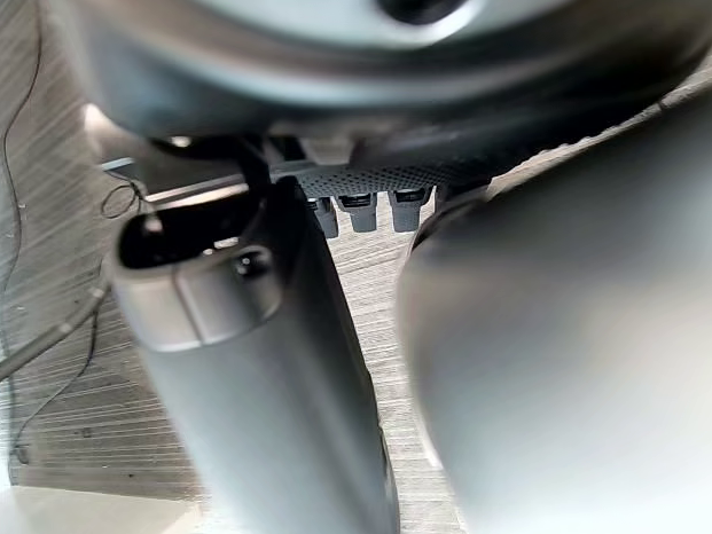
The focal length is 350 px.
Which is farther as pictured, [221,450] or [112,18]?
[221,450]

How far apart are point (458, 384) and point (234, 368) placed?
0.04 meters

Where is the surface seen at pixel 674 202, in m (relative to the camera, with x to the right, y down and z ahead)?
(0.049, -0.010, 0.051)

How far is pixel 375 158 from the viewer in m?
0.06

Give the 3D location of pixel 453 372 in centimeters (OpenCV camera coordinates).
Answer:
(1.9, 2.1, 6.7)

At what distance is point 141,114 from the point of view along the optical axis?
0.05m

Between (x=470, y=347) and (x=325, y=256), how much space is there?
3.2 cm

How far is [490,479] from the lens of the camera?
0.08m

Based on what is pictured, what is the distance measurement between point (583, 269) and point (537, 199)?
0.048 ft

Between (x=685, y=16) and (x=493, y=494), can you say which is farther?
(x=493, y=494)

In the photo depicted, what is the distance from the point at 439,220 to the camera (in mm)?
74

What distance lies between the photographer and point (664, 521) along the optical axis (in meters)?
0.05

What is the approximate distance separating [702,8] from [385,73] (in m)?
0.04

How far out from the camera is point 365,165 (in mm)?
66

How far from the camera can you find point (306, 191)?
0.07 m

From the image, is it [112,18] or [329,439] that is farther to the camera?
[329,439]

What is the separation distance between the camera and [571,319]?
57 mm

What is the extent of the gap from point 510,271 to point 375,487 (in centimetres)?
5.6

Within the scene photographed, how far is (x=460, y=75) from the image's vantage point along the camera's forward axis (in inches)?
1.82

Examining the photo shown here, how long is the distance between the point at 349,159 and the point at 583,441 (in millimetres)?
63

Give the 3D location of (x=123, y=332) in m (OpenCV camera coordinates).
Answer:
(-0.564, 0.161, 0.857)
